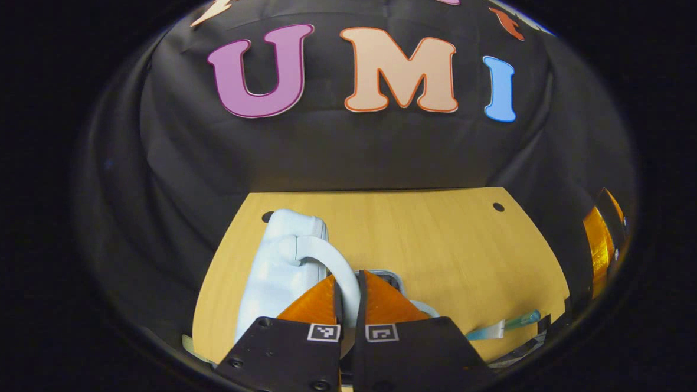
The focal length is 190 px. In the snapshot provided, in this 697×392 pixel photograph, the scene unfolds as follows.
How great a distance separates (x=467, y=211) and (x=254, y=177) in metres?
0.795

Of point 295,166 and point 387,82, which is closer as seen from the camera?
point 387,82

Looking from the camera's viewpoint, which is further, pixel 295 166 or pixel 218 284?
pixel 295 166

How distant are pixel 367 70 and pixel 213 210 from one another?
87.1 cm

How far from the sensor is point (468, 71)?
0.362 meters

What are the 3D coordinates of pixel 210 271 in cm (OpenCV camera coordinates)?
(-41.9, 26.0, 41.6)

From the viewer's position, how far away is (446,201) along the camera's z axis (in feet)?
2.110

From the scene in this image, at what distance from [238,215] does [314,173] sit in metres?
0.341

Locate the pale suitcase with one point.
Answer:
(275, 271)

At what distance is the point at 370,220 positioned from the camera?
590 millimetres

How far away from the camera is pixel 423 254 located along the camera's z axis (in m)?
0.472

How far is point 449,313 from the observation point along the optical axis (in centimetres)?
31.6

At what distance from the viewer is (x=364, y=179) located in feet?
2.142

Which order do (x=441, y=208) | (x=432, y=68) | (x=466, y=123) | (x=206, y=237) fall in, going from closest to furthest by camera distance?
(x=432, y=68)
(x=466, y=123)
(x=441, y=208)
(x=206, y=237)

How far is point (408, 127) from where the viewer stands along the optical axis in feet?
1.649

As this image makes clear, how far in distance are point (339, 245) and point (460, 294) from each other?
0.368 m

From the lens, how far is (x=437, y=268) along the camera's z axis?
43.0cm

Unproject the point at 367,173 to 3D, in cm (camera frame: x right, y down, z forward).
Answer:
(6.4, -8.5, 63.4)
